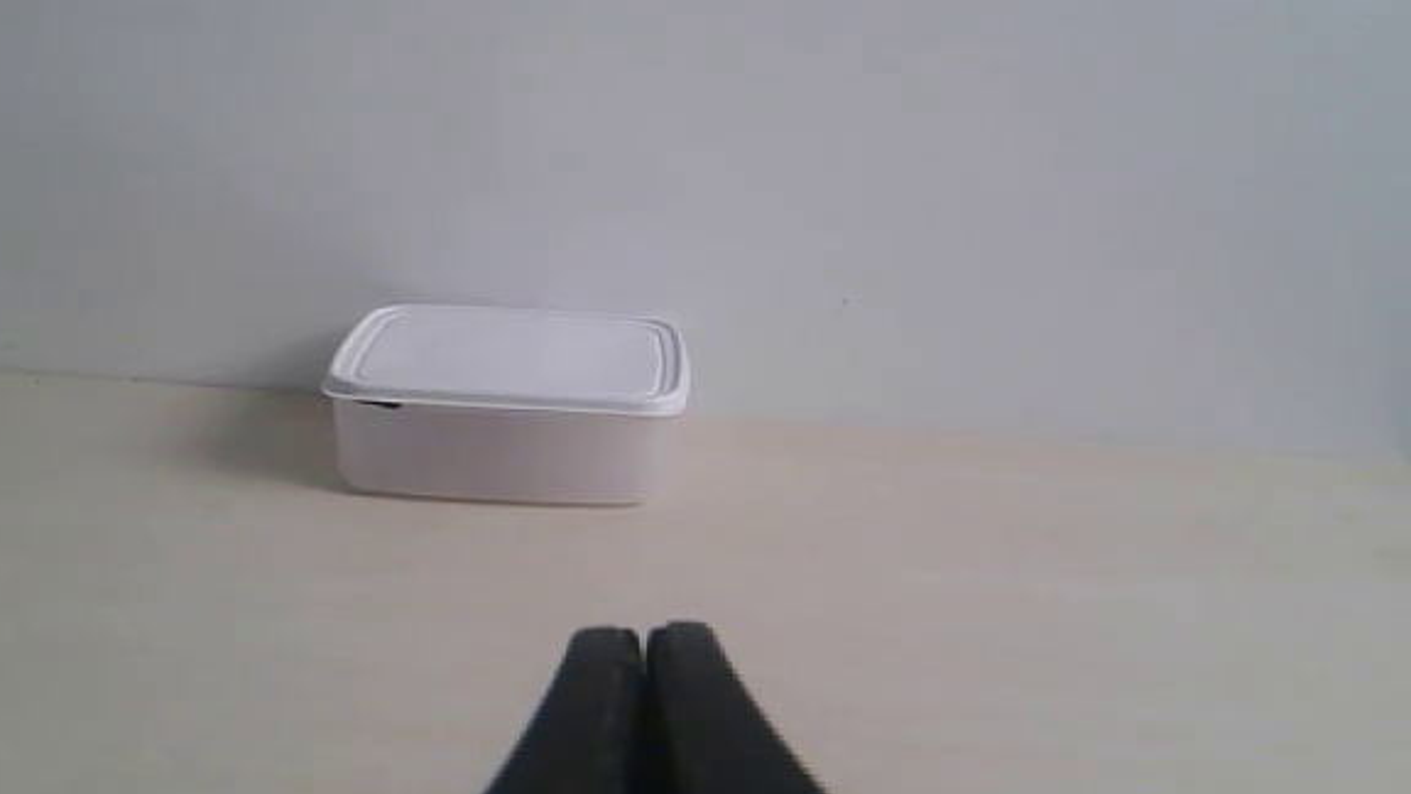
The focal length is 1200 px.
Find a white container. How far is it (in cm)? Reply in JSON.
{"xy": [461, 403], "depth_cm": 60.3}
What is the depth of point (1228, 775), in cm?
46.2
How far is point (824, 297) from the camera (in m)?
0.712
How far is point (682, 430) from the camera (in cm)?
73.1
